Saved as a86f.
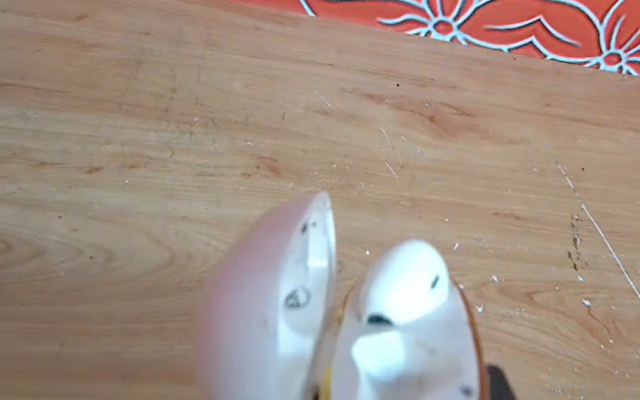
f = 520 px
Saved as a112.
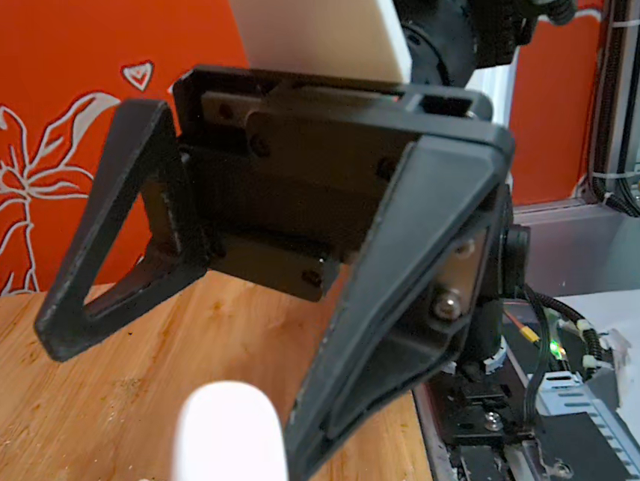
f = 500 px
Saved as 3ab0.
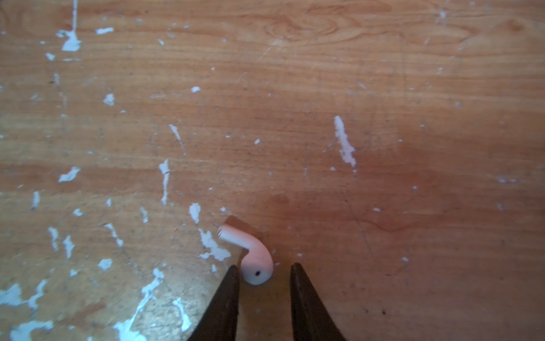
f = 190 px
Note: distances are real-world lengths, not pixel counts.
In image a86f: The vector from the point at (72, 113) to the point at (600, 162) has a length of 45 cm.
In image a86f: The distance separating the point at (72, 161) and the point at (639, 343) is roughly 39 cm.
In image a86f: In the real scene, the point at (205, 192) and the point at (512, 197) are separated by 23 cm, point to point.
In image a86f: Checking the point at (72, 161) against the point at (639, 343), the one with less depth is the point at (639, 343).
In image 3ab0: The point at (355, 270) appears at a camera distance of 10 cm.
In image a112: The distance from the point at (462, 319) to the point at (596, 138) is 66 cm.
